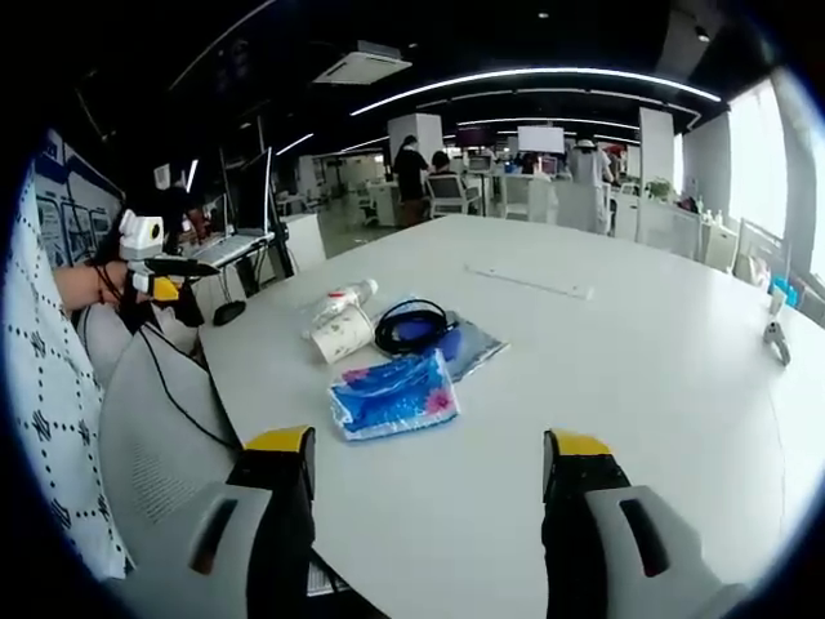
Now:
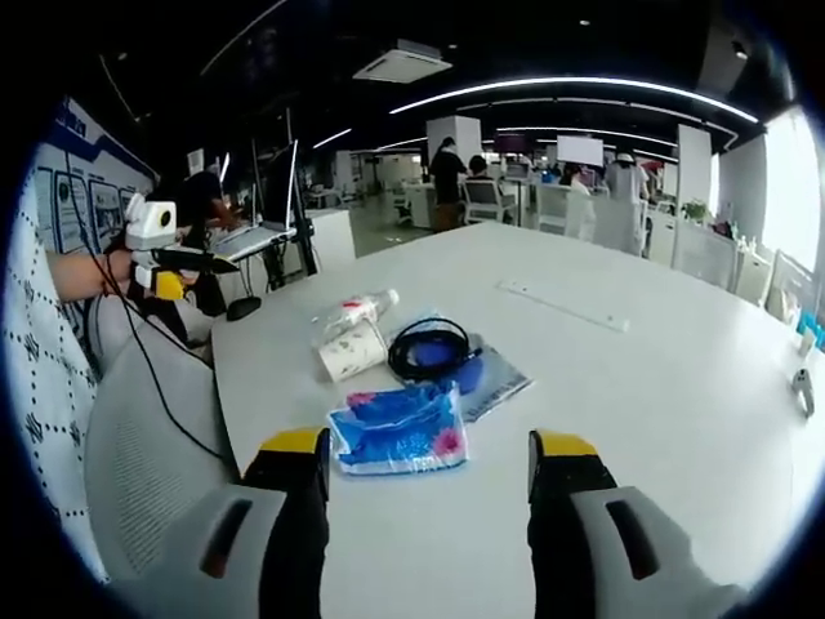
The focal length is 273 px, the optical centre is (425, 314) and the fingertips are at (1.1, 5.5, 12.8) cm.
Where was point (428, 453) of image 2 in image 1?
[422, 412]
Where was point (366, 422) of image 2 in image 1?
[364, 391]
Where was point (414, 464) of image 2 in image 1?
[410, 423]
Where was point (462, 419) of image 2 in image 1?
[449, 378]
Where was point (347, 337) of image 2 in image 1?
[337, 321]
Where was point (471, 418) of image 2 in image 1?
[456, 378]
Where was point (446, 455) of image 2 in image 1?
[439, 412]
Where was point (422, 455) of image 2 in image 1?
[416, 415]
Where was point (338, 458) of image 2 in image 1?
[342, 426]
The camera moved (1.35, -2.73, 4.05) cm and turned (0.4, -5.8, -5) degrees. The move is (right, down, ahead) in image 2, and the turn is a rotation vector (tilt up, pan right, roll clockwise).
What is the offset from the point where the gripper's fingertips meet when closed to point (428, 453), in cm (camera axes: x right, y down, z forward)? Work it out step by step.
Same point in image 1: (422, 412)
Lens distortion: too large to triangulate
Depth by eye ≈ 24.5 cm
Right of the camera ≈ 0.3 cm
Down from the camera ≈ 13.7 cm
From the fingertips = (right, down, depth) - fingertips = (0.3, 13.7, 24.5) - (1.1, 5.5, 12.8) = (-0.8, 8.2, 11.7) cm
Between the fingers? no
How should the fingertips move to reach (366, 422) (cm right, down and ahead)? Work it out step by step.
Same point in image 1: (364, 391)
Lens distortion: too large to triangulate
Depth by eye ≈ 26.3 cm
Right of the camera ≈ -6.1 cm
Down from the camera ≈ 11.2 cm
From the fingertips = (right, down, depth) - fingertips = (-6.1, 11.2, 26.3) - (1.1, 5.5, 12.8) = (-7.2, 5.7, 13.5) cm
Between the fingers? no
